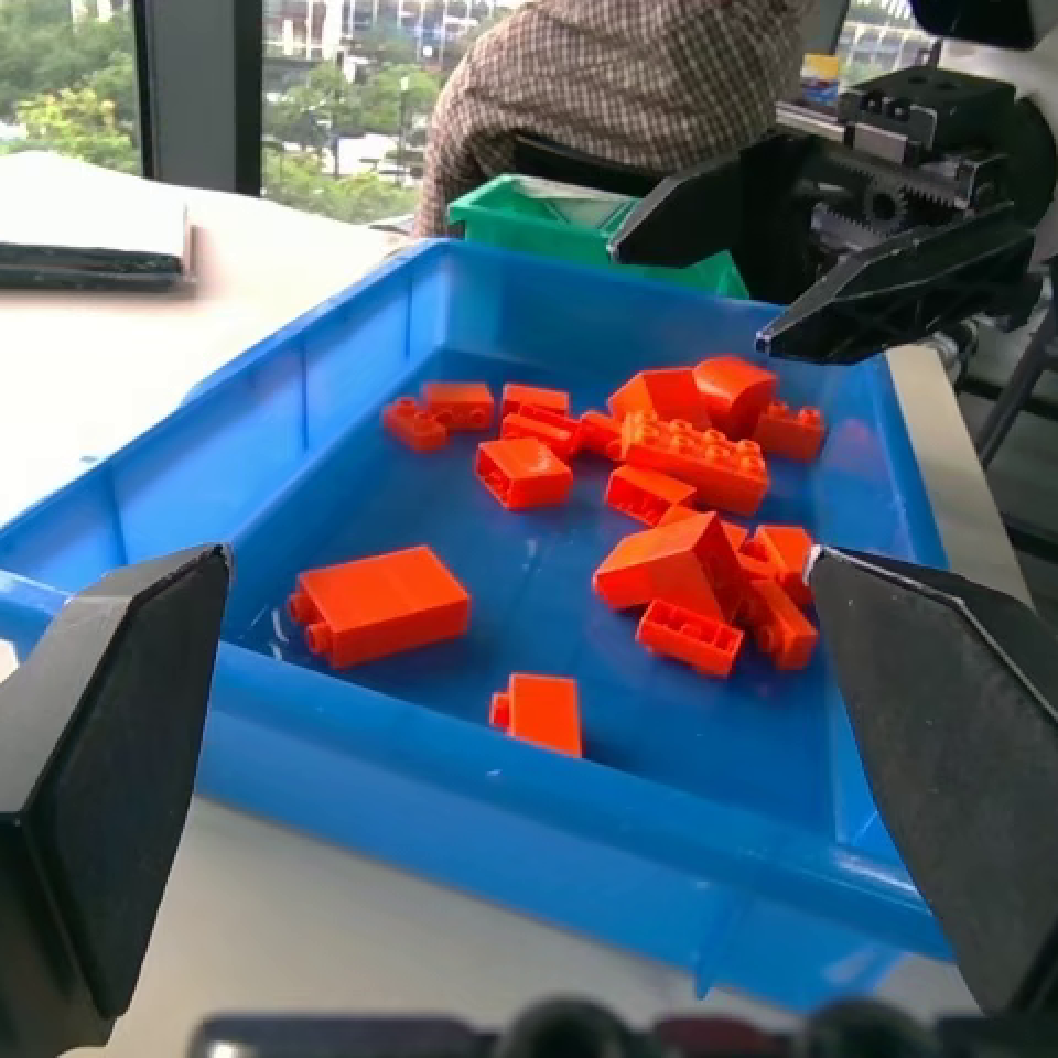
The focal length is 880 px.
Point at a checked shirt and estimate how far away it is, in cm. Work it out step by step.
Location: (627, 78)
Edges: (428, 131), (804, 43)
Apparent size = sqrt((804 - 428)^2 + (131 - 43)^2) = 386 px
Physical size: about 35.8 cm
Depth = focal length * physical size / apparent size = 880 * 35.8 / 386 = 81.6 cm
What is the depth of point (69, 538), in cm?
21.0
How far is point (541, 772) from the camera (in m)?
0.153
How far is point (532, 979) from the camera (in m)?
0.173
